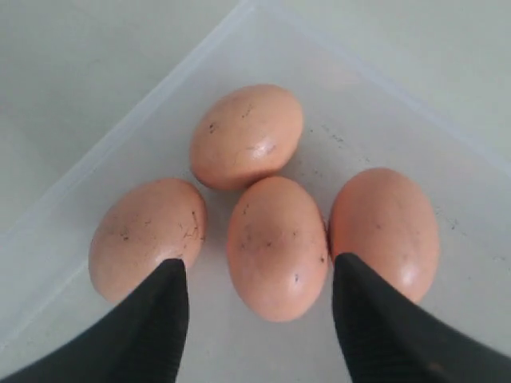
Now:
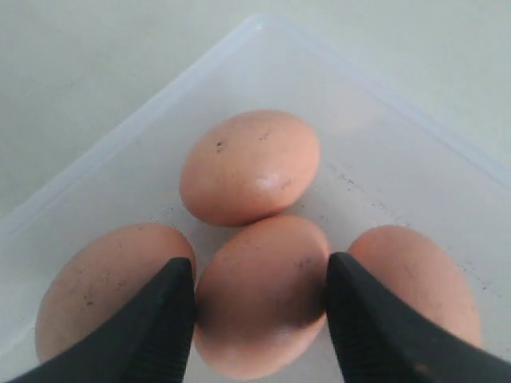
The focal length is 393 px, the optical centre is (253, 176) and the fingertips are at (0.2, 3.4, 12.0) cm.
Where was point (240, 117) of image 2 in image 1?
[230, 98]
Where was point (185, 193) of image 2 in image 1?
[192, 166]
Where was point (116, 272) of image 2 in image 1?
[143, 215]
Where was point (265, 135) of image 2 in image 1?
[247, 112]
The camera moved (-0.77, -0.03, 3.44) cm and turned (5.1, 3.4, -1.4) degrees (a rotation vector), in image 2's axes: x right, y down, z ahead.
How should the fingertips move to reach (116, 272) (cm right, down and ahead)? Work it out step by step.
Same point in image 1: (143, 215)
Lens distortion: small
With the camera's turn undone = (143, 215) rotated by (-5.1, -3.4, 1.4) degrees = (114, 249)
Disparity in y = 249 - 272 = -23 px
Pixels from centre = 249 - 176 = 73 px
Depth = (focal length * move down - pixels from centre * move ahead) / disparity = (393 * (-0.03) - 73 * 3.44) / (-23) = (-11.79 - 251.12) / (-23) = -262.91 / (-23) = 11.4 cm
Right of the camera = (x - centre x) * depth / focal length = (116 - 253) * 11.4 / 393 = -4.0 cm
Down from the camera = (y - centre y) * depth / focal length = (272 - 176) * 11.4 / 393 = 2.8 cm
Offset = (right, down, depth) - fingertips = (-4.0, 2.8, 11.4) - (0.2, 3.4, 12.0) = (-4.2, -0.6, -0.6) cm
Between the fingers? maybe
